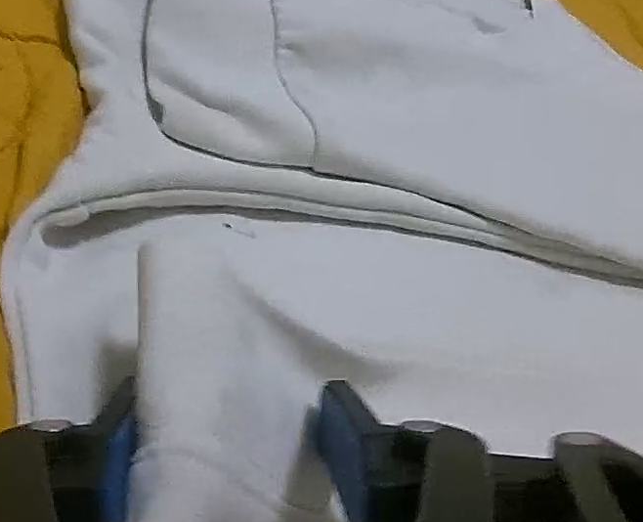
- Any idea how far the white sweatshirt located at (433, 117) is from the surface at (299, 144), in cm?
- 9.0 cm.
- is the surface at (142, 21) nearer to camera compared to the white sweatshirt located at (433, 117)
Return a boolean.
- True
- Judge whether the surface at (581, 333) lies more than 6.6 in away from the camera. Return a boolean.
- True
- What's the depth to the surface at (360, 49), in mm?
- 306 mm.
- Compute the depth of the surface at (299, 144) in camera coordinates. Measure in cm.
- 24.3 cm.
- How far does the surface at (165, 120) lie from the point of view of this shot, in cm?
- 22.7 cm.
